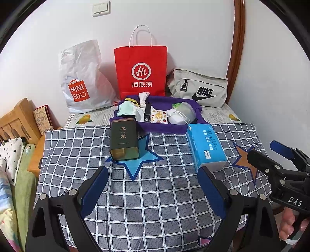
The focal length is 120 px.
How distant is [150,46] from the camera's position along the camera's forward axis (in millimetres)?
397

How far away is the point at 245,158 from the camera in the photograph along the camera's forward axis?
0.345 m

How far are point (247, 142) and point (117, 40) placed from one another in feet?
2.571

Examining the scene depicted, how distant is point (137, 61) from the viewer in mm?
436

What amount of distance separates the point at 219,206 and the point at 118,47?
2.209 ft

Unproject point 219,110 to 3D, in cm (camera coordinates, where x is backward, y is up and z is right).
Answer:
(-57.0, 13.2, 36.5)

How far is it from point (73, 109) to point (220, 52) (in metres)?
0.916

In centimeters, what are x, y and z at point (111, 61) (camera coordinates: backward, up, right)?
(-51.3, 38.4, -21.4)

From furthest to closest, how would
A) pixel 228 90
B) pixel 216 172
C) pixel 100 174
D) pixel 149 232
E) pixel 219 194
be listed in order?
pixel 228 90 → pixel 216 172 → pixel 149 232 → pixel 100 174 → pixel 219 194

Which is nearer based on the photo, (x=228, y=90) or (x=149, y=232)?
(x=149, y=232)

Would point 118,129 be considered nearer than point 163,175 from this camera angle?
No

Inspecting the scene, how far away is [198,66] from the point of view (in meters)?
0.598

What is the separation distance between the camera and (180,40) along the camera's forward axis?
1.570 feet

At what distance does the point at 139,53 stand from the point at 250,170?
24.51 inches

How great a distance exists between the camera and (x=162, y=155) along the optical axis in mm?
360

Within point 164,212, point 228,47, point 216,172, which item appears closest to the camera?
point 164,212

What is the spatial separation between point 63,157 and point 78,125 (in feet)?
0.554

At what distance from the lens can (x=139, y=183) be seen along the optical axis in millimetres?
292

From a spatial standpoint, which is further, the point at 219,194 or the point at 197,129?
the point at 197,129

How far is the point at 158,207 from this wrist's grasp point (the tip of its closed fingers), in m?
0.186

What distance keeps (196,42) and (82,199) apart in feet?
2.512

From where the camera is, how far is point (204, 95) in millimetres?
535

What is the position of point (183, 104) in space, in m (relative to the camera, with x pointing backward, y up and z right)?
(-0.488, 0.127, 0.128)

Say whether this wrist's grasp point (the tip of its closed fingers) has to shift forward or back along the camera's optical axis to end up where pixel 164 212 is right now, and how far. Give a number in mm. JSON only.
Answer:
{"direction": "forward", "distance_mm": 111}

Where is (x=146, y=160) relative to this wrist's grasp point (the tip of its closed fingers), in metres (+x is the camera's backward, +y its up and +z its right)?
(-0.217, -0.041, -0.019)

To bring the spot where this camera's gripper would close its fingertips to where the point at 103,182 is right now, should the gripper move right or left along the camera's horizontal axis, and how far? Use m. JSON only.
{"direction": "left", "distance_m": 0.046}

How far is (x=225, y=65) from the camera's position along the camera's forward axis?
1.963 feet
